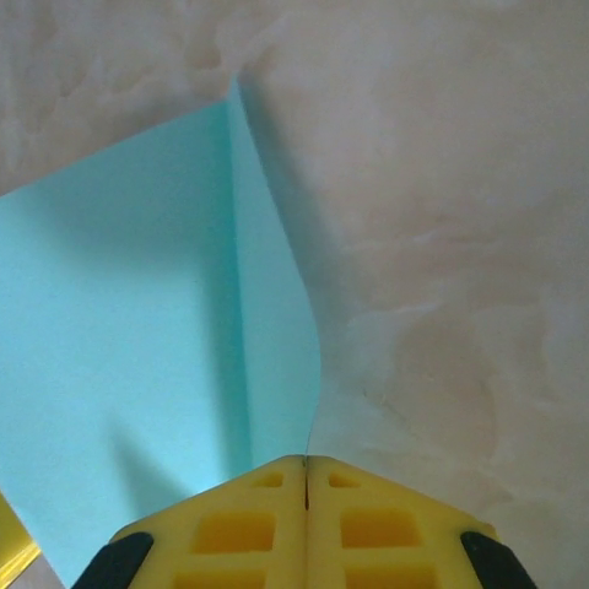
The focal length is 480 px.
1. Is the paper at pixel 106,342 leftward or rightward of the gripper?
left
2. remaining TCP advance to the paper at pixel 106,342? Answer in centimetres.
around 3.1 cm
